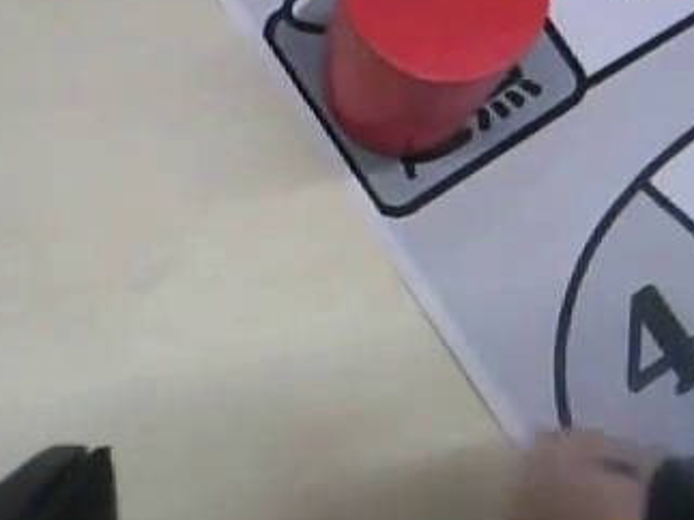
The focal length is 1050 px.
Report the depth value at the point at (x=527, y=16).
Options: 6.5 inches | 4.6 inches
6.5 inches
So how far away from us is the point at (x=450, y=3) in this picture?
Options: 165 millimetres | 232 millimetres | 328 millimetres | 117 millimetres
165 millimetres
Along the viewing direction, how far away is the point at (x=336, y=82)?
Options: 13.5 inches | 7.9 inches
7.9 inches
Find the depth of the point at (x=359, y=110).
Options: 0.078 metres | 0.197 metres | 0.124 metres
0.197 metres
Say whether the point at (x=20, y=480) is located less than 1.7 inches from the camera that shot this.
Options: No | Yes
No
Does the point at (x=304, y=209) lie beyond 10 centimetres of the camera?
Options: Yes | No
Yes
